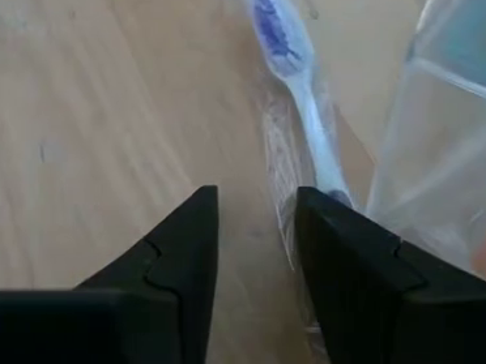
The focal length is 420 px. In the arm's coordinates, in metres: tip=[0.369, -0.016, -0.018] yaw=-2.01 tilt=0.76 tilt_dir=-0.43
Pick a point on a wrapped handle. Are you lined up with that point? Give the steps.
Wrapped handle: pixel (325, 184)
Spot straight below the gripper: (255, 202)
Gap right in the image: about 0.016 m
Gap up in the image: about 0.002 m
Image right, in the arm's axes = (cos(yaw), sin(yaw)) = (cos(-2.01), sin(-2.01)) = (-0.425, -0.905)
Image up, in the arm's axes = (-sin(yaw), cos(yaw)) = (0.905, -0.425)
Move = gap right * image right + gap up * image up = 0.016 * (-0.425, -0.905) + 0.002 * (0.905, -0.425) = (-0.005, -0.015) m
Goal = tip + move = (0.369, -0.016) + (-0.005, -0.015) = (0.364, -0.031) m
Distance to move = sqrt((-0.005)^2 + (-0.015)^2) = 0.016 m
Lined up (within 0.02 m)? 0.016 < 0.02, so yes
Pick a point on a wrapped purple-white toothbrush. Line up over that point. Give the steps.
Wrapped purple-white toothbrush: pixel (298, 90)
Spot straight below the gripper: (255, 202)
Gap right in the image: about 0.011 m
Gap up in the image: about 0.026 m
Image right, in the arm's axes = (cos(yaw), sin(yaw)) = (cos(-2.01), sin(-2.01)) = (-0.425, -0.905)
Image up, in the arm's axes = (-sin(yaw), cos(yaw)) = (0.905, -0.425)
Move = gap right * image right + gap up * image up = 0.011 * (-0.425, -0.905) + 0.026 * (0.905, -0.425) = (0.019, -0.021) m
Goal = tip + move = (0.369, -0.016) + (0.019, -0.021) = (0.388, -0.037) m
Distance to move = sqrt(0.019^2 + (-0.021)^2) = 0.028 m
Already lined up (within 0.02 m)? 0.028 >= 0.02, so no
